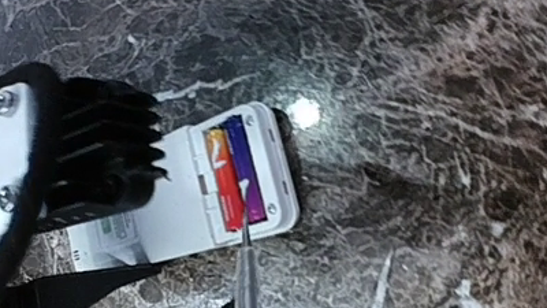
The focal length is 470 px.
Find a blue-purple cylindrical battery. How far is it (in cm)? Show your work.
Pixel: (234, 125)
Endpoints: (231, 118), (260, 221)
Apparent size = √((260 - 231)² + (221 - 118)²) = 107 px
True size ≈ 4.3 cm
Depth = focal length × true size / apparent size = 470 × 4.3 / 107 = 18.9 cm
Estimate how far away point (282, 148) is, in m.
0.189
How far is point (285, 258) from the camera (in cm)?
19.4
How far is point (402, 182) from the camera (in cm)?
16.8
